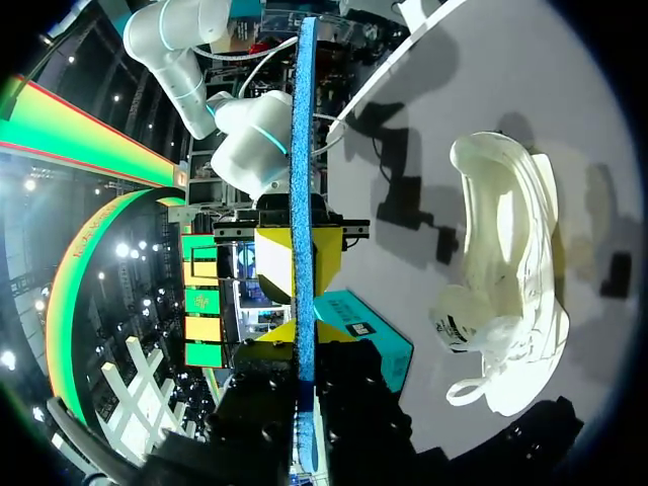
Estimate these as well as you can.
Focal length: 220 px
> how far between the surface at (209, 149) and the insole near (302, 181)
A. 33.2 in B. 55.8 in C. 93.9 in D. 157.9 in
C
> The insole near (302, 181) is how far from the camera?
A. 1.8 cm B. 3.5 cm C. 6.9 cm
C
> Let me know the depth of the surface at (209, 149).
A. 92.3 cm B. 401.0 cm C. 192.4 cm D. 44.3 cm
C
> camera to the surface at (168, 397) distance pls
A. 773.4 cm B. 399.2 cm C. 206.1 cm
B
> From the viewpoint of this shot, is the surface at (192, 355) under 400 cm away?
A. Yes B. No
B
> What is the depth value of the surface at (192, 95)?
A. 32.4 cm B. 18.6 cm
A
